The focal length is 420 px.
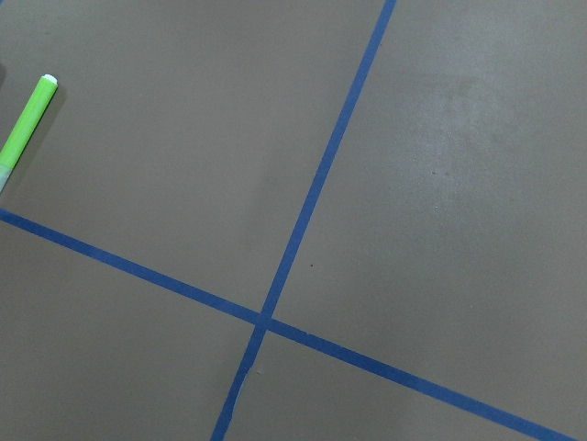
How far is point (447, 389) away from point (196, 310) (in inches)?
8.23

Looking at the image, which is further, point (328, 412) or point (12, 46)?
point (12, 46)

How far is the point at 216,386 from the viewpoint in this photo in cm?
34.2

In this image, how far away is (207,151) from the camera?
39.0cm

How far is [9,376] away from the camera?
362 millimetres

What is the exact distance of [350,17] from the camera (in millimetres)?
406

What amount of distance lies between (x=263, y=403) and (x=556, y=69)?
1.246 ft

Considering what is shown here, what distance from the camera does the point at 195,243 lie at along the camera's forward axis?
37.1 centimetres

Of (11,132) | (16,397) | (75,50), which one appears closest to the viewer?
(16,397)

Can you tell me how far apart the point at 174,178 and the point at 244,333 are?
15.2cm

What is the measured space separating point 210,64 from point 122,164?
0.419 ft

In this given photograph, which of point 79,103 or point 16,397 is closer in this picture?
point 16,397

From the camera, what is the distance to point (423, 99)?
37.9 centimetres

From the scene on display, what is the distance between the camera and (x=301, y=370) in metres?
0.338

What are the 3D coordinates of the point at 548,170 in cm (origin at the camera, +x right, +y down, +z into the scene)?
(21.3, -4.1, 35.3)

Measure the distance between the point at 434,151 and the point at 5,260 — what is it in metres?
0.398

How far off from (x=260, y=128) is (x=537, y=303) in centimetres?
27.4

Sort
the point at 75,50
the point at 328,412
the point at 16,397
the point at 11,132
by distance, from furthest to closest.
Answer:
the point at 75,50
the point at 11,132
the point at 16,397
the point at 328,412

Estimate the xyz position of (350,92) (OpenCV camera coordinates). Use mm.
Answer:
(52, -116, 388)

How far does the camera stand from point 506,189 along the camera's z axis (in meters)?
0.353

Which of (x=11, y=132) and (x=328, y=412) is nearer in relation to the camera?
(x=328, y=412)

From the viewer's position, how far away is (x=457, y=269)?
0.343 m

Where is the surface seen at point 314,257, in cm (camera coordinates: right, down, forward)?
(1.7, 3.3, 35.7)
